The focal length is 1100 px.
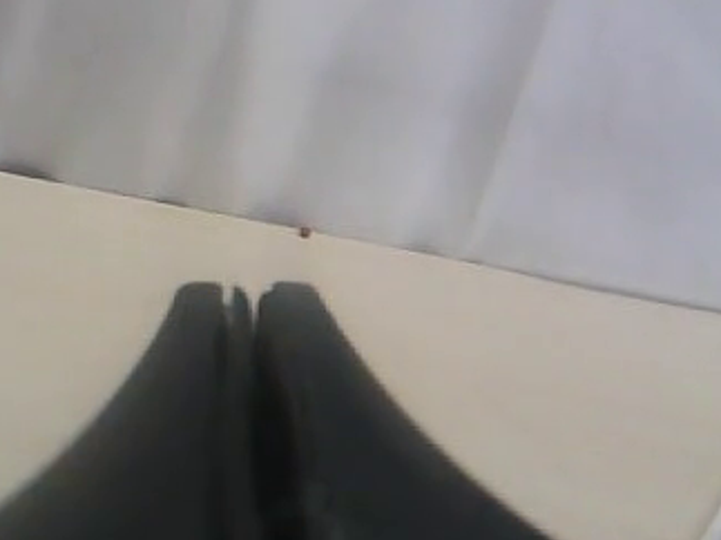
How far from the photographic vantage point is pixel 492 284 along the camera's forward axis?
70.8 cm

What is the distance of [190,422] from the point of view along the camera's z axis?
8.6 cm

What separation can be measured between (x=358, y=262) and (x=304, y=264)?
1.54 inches

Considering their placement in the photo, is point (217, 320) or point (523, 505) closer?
point (217, 320)

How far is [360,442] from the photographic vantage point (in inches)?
3.33

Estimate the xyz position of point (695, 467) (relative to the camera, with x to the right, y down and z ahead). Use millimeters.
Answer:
(165, 96, 590)

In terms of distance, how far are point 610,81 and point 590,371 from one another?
0.175m

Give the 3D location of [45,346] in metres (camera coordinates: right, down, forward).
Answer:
(-0.150, 0.037, 0.523)

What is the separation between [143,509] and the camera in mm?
73

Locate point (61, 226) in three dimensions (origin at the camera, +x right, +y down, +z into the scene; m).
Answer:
(-0.172, -0.024, 0.625)

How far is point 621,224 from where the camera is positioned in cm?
72.7

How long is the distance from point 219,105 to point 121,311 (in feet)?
0.507

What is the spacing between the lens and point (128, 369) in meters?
0.526

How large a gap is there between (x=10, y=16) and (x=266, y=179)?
0.185m

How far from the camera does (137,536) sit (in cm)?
6.9

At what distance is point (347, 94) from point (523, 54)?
0.357ft

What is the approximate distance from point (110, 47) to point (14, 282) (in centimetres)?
15.7

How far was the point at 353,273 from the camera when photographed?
2.200ft

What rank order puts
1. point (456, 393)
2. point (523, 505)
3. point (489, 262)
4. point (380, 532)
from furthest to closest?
point (489, 262)
point (456, 393)
point (523, 505)
point (380, 532)

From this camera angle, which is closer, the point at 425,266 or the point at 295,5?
the point at 295,5

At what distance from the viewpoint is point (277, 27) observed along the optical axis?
63.6 centimetres

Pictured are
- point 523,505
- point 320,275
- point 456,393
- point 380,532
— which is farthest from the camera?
point 320,275
